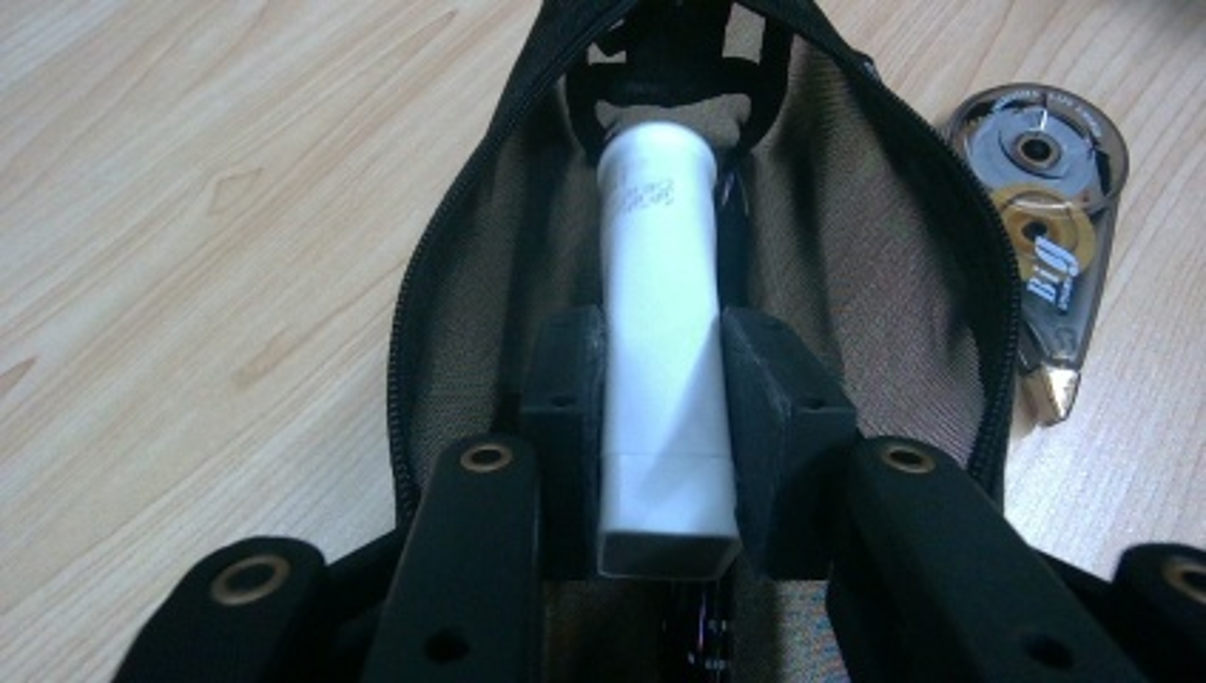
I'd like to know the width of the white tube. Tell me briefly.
0.018 metres
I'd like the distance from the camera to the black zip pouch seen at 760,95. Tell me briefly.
Estimated at 0.168 metres.
